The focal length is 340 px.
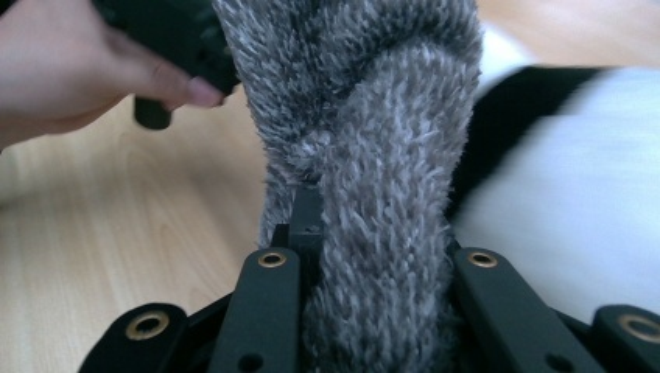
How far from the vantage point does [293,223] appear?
83 millimetres

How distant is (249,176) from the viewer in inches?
10.31

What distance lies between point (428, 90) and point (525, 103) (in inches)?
2.71

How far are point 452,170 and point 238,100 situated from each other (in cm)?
26.5

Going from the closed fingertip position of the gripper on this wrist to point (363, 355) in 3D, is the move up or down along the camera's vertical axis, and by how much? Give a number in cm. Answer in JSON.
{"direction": "down", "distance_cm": 2.7}

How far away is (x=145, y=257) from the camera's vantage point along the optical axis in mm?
235

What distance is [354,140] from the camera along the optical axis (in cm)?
8.2

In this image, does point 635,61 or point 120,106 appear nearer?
point 635,61

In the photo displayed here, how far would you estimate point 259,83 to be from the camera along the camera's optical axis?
9.1cm

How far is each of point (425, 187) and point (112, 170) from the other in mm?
292

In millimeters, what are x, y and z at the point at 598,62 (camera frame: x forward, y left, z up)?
(280, -225, 103)

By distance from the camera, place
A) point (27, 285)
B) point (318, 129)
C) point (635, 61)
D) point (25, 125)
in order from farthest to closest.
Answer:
point (635, 61) → point (27, 285) → point (25, 125) → point (318, 129)

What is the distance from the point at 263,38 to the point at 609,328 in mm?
94

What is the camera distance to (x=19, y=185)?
288mm

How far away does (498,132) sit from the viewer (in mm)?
125

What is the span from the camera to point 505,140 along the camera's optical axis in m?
0.123

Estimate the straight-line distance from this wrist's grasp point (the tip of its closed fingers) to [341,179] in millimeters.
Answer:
33

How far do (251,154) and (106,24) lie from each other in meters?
0.143

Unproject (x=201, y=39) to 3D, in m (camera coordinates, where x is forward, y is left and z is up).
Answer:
(0.131, 0.049, 0.057)

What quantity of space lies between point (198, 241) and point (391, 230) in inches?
7.74

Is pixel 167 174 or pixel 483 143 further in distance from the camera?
pixel 167 174

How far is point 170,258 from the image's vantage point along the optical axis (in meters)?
0.233

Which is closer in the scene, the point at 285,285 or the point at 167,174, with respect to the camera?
the point at 285,285

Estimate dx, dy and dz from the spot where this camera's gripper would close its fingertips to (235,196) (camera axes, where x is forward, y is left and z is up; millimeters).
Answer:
(141, 79, -1)

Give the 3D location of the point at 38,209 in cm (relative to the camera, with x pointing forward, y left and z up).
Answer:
(27.2, 23.6, -1.9)

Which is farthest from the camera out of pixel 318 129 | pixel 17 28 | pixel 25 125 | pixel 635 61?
pixel 635 61

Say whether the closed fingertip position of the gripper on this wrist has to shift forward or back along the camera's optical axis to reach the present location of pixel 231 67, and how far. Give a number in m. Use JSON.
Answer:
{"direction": "forward", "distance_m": 0.021}
